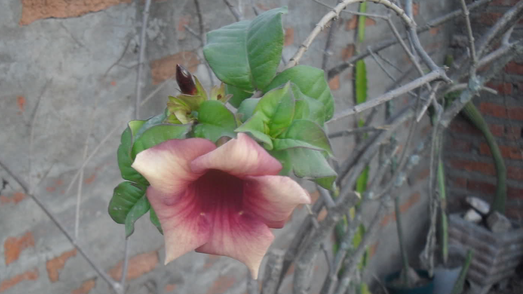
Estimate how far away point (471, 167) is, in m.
2.486
